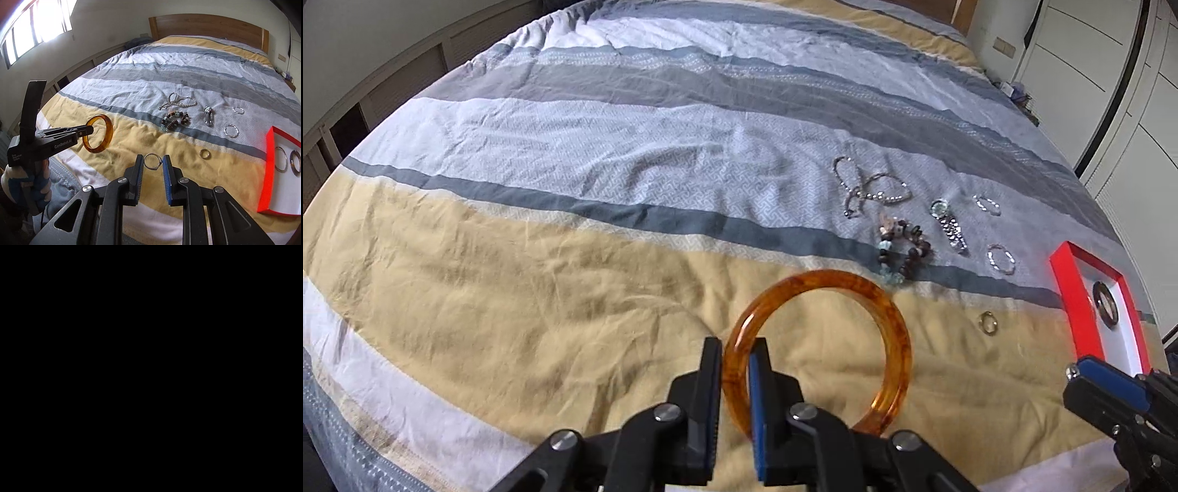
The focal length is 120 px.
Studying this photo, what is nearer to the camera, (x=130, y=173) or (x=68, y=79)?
(x=130, y=173)

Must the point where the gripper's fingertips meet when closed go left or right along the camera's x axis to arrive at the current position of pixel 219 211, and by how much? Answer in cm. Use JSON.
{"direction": "right", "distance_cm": 3.6}

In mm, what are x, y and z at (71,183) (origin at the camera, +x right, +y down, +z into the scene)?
(-176, 119, 183)

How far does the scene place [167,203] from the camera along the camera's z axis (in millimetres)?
161

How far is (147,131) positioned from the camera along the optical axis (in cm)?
27.2

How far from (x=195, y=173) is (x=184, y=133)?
0.095m

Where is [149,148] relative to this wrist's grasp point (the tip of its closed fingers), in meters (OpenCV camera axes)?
(-0.009, 0.005, 0.107)

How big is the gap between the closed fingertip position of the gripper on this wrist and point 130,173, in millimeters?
46

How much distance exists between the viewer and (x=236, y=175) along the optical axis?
16.7 cm

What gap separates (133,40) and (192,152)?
82.77 inches

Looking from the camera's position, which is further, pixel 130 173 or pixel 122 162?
pixel 122 162

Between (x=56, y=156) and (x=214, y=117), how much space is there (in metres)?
0.474

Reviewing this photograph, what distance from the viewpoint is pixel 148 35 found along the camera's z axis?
1.565 metres

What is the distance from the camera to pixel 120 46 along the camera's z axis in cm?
155.7

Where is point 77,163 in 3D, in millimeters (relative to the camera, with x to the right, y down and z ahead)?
(-192, 87, 236)

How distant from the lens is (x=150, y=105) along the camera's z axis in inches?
13.09

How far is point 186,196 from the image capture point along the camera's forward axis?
6.2 centimetres

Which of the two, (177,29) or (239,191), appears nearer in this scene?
(239,191)

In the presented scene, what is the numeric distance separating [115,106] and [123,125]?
0.333 ft

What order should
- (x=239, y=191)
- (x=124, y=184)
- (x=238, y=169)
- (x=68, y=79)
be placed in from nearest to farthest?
(x=124, y=184) → (x=239, y=191) → (x=238, y=169) → (x=68, y=79)

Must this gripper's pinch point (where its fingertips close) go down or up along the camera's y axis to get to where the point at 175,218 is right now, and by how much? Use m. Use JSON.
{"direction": "down", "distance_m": 0.108}

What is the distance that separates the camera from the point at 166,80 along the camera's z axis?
0.436 m

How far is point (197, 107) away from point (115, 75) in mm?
506

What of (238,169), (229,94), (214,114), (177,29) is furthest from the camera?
(177,29)

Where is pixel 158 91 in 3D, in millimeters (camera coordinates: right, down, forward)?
(17, -125, 381)

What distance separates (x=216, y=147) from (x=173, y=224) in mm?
173

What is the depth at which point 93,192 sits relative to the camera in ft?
0.206
